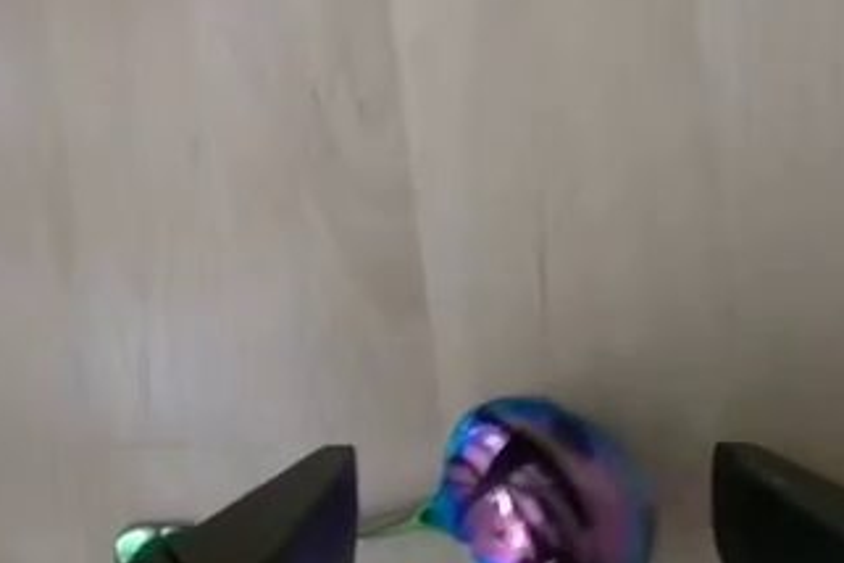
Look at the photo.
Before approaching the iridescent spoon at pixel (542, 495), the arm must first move 1 mm to the right and 3 mm down.
